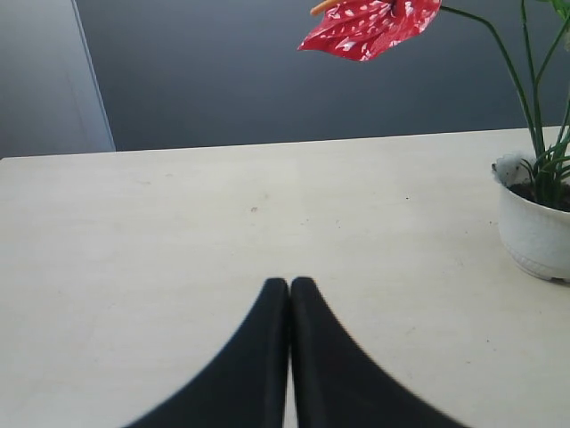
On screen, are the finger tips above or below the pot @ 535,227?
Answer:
Below.
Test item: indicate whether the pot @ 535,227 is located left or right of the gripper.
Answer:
Right.
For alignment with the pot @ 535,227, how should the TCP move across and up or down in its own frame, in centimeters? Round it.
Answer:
Right: 22 centimeters and down: 9 centimeters.
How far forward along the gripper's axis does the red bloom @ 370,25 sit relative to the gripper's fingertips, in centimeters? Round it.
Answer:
25 centimeters.
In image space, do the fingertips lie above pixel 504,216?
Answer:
No.
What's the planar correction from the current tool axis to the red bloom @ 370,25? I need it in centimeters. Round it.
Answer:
Right: 6 centimeters and up: 7 centimeters.
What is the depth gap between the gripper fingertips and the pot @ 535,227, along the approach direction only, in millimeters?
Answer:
258 millimeters.
